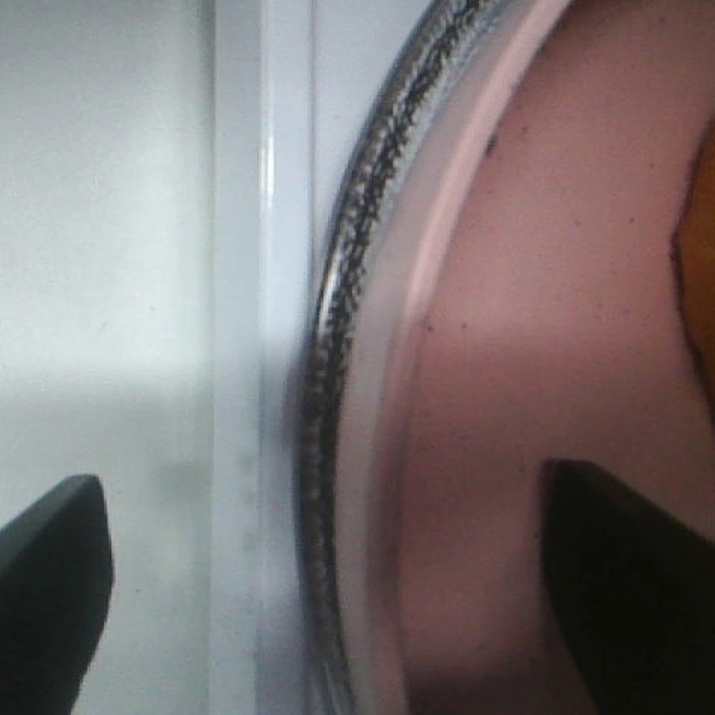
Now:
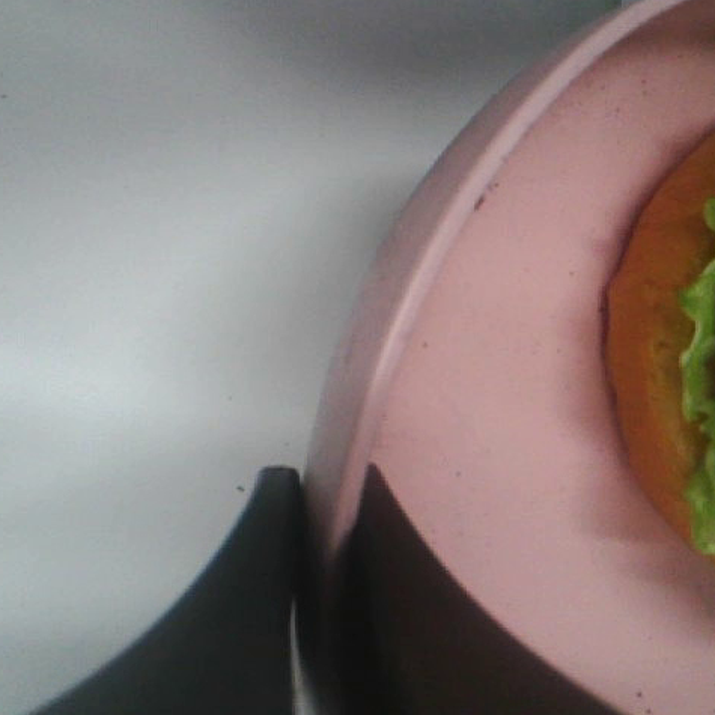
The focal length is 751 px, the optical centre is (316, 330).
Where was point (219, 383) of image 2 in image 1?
out of view
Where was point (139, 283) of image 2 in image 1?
out of view
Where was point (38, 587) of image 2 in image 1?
out of view
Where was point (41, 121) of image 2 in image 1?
out of view
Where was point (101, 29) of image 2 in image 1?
out of view
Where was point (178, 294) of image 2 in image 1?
out of view
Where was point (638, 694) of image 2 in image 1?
out of view
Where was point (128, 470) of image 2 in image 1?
out of view
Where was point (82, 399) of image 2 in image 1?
out of view
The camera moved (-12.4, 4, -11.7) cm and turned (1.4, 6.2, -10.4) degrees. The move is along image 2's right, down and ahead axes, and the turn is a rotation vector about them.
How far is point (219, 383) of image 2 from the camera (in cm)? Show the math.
In image 1: out of view, so can't triangulate
Depth by eye ≈ 22.5 cm
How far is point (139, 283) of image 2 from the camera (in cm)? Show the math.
In image 1: out of view, so can't triangulate
Depth by eye ≈ 21.2 cm
